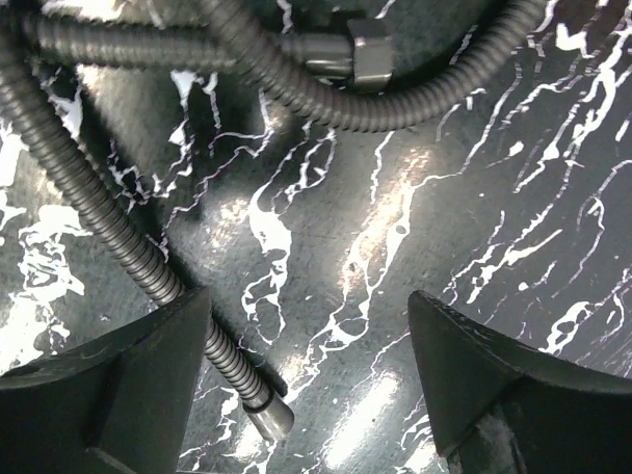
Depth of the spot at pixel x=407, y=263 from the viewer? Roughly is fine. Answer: 21 centimetres
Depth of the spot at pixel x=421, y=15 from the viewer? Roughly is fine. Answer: 15 centimetres
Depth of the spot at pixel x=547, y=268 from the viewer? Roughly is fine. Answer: 24 centimetres
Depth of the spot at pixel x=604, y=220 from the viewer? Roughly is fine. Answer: 23 centimetres
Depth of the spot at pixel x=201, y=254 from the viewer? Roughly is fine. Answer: 18 centimetres
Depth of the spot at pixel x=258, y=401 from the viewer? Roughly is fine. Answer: 21 centimetres
